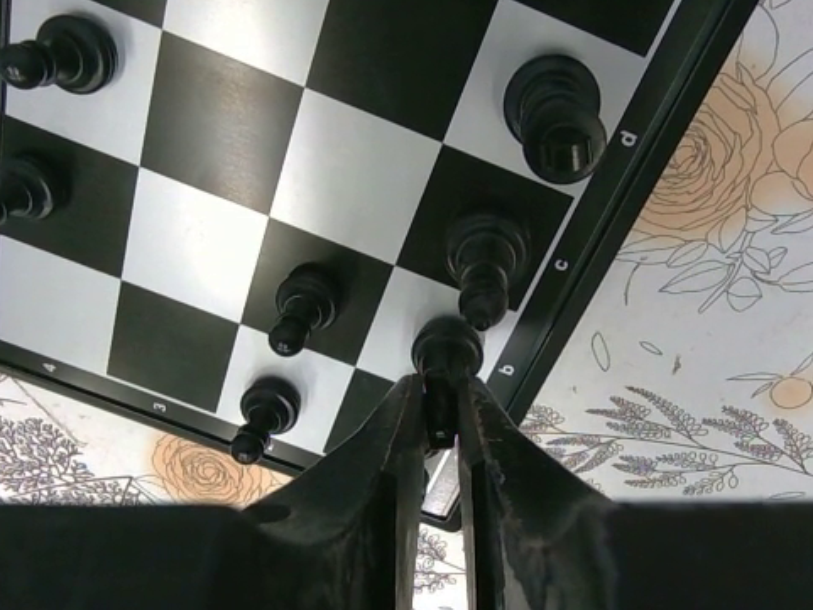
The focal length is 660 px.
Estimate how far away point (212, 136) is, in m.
0.15
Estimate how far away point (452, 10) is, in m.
0.13
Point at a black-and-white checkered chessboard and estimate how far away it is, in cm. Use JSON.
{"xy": [323, 48], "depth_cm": 13.7}
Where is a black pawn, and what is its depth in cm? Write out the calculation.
Location: (71, 56)
Edges: (3, 48), (116, 58)
Apparent size = sqrt((116 - 3)^2 + (58 - 48)^2) = 113 px
True size ≈ 2.2 cm
Distance = focal length * true size / apparent size = 660 * 2.2 / 113 = 12.8 cm
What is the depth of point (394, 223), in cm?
15.4
